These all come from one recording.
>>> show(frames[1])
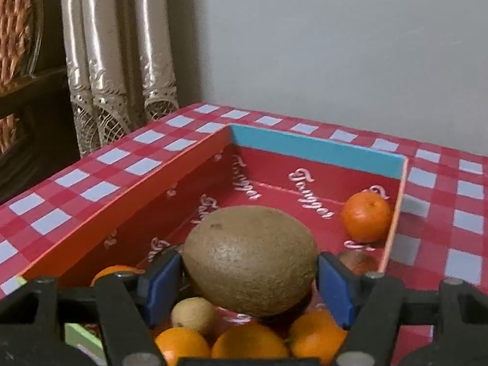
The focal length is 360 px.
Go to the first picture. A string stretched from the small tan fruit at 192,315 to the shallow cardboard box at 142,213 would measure 95mm.
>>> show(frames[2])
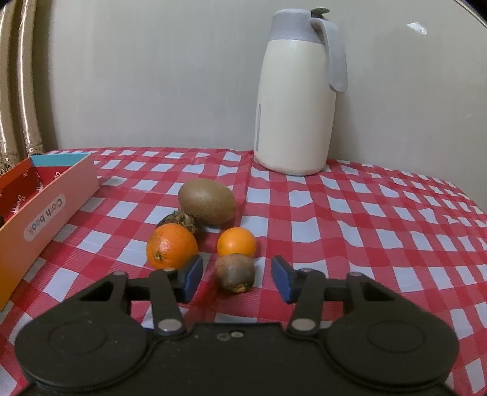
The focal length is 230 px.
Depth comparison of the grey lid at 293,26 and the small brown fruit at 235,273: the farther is the grey lid.
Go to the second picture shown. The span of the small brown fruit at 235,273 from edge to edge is 28mm.
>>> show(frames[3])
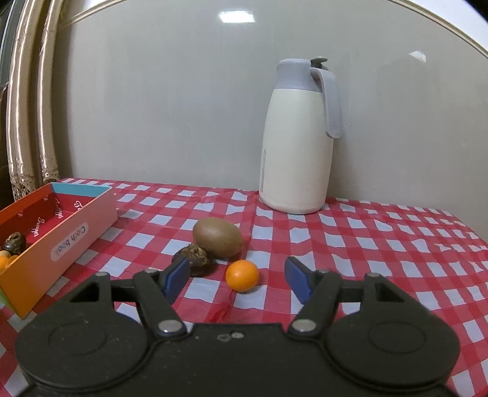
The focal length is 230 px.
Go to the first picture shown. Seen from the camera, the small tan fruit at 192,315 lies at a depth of 183mm.
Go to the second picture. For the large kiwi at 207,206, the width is 41mm.
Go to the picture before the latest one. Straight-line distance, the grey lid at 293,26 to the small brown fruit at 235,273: 321mm.
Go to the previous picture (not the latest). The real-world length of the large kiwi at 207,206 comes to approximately 59mm.
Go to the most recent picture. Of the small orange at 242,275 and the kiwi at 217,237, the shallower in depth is the small orange.
